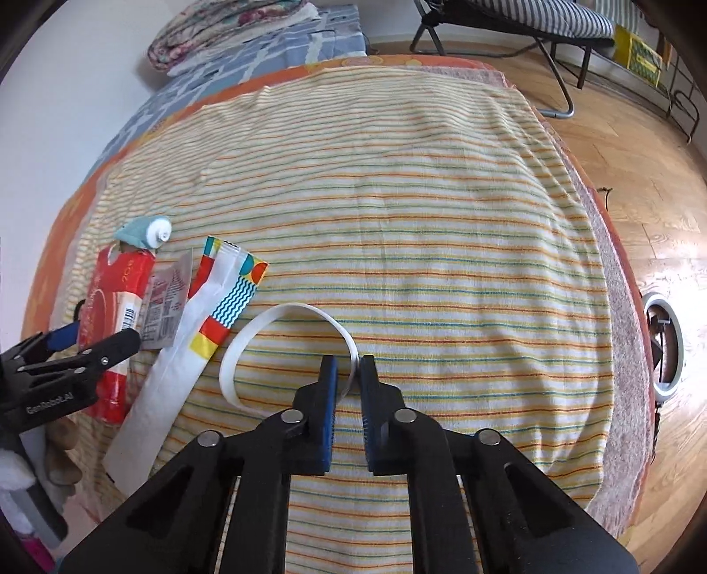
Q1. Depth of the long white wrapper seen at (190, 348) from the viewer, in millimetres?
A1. It's 131 mm away.

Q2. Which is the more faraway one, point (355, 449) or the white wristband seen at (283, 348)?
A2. The white wristband seen at (283, 348).

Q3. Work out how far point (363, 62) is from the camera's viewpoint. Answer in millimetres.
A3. It's about 289 mm away.

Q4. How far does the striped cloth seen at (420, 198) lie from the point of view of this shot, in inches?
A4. Maybe 6.2 in.

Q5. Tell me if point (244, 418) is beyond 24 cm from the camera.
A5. no

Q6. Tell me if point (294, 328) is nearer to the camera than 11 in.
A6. yes

